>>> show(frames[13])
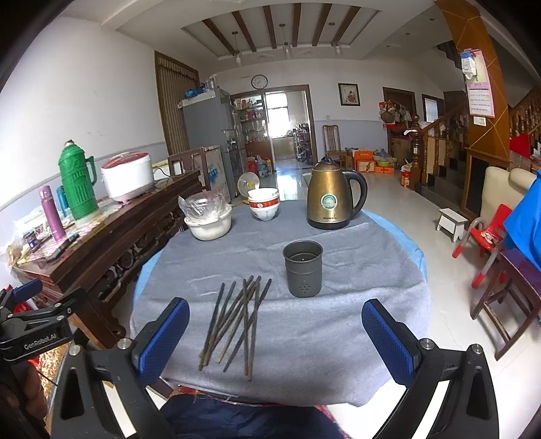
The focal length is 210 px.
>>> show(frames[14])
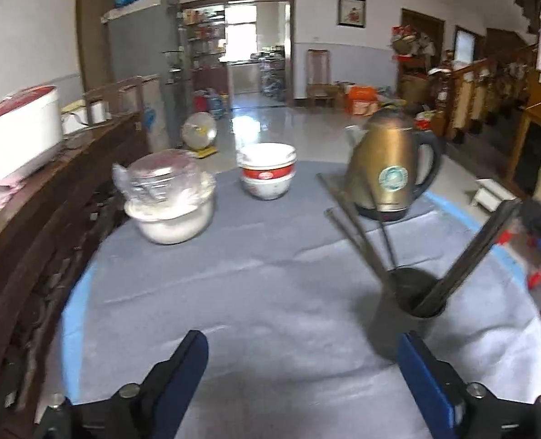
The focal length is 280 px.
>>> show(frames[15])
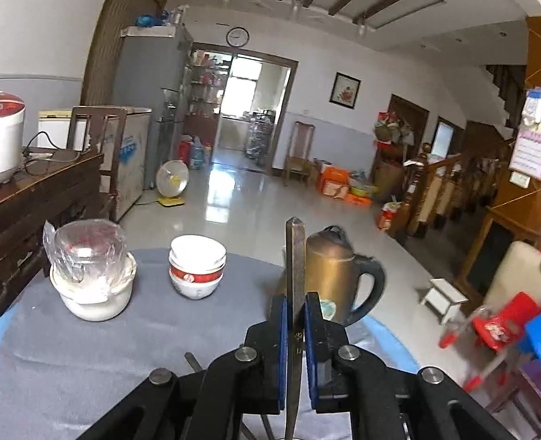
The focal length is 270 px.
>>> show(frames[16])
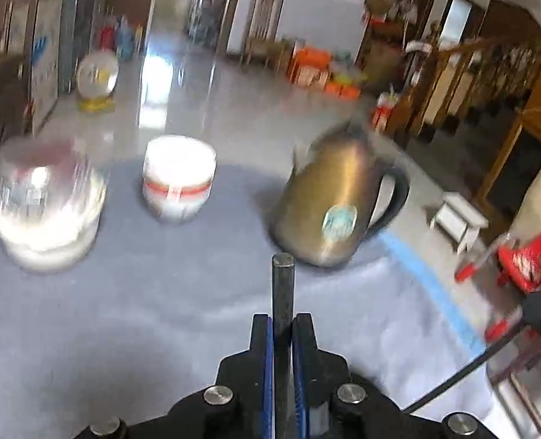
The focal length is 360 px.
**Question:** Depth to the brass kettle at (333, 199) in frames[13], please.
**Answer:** 0.6 m

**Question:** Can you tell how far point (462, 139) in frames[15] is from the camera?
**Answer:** 4.6 m

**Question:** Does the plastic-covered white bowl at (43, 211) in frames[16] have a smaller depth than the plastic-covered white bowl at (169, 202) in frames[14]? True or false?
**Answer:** true

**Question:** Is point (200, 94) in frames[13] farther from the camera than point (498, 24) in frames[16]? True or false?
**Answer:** false

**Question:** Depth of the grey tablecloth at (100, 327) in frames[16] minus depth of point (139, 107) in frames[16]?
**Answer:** -2.1 m

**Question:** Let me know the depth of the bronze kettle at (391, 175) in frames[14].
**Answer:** 0.5 m

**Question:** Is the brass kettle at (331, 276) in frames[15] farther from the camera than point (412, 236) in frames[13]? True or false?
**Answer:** false

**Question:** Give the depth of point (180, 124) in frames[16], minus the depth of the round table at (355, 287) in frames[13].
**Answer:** 2.0 m

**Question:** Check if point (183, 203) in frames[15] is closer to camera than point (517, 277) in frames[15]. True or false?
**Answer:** false

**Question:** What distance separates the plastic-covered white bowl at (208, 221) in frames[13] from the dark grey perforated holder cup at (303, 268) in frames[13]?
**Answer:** 0.4 m

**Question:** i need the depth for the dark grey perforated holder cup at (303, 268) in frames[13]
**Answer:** 0.4 m

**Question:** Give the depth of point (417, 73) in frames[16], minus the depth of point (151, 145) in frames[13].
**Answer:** 0.9 m

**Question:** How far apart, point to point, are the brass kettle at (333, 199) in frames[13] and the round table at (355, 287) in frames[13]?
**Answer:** 0.3 m

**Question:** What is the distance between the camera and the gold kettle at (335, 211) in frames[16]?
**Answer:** 0.5 m

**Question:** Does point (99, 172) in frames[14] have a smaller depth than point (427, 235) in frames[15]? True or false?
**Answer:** true

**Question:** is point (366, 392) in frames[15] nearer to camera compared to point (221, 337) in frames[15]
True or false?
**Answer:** true

